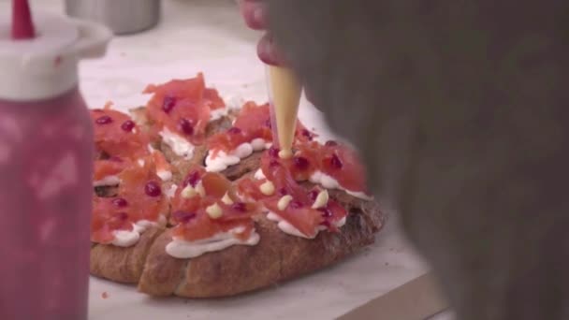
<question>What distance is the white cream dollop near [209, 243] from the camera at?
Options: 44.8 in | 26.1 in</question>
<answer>44.8 in</answer>
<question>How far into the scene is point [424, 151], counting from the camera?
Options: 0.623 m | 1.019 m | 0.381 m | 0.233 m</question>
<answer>0.623 m</answer>
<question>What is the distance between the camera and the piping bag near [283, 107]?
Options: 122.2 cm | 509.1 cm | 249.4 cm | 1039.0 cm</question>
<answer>122.2 cm</answer>
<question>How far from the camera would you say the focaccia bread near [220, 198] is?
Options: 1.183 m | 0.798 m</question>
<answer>1.183 m</answer>
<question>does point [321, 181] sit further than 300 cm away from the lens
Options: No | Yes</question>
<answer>No</answer>
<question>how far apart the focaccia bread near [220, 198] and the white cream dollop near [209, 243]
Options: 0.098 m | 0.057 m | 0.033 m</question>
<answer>0.057 m</answer>
